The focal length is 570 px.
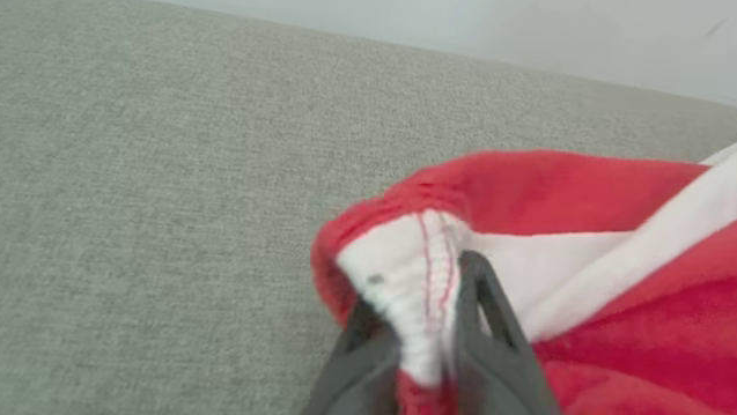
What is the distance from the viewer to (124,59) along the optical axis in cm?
20.0

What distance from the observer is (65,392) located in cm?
10.4

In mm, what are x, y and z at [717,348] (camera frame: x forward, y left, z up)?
(109, -71, -29)

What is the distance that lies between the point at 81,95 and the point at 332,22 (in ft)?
0.835

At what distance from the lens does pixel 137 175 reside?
0.150 meters

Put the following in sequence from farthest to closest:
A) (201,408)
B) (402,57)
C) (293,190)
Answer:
(402,57) > (293,190) > (201,408)

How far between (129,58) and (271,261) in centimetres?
11.0

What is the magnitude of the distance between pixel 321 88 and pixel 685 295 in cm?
13.6

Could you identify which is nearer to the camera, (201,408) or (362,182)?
(201,408)

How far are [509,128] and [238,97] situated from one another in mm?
94

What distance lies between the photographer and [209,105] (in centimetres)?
18.2

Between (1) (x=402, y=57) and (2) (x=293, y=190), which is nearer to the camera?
(2) (x=293, y=190)

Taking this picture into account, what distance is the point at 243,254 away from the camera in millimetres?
134

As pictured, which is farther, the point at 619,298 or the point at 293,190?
the point at 293,190

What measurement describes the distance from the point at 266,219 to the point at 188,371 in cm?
4.5

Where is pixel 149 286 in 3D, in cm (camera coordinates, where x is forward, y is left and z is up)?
(12.4, 4.6, -1.7)

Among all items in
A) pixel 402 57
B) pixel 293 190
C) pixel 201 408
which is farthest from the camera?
pixel 402 57

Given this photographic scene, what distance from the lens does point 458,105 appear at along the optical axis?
21.0 centimetres

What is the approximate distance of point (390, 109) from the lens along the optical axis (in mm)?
199

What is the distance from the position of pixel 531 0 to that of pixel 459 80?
205 millimetres

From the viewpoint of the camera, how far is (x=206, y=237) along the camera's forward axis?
136 mm

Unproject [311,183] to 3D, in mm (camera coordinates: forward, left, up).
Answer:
(158, 16, 7)

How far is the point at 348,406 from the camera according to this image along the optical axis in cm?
6.8
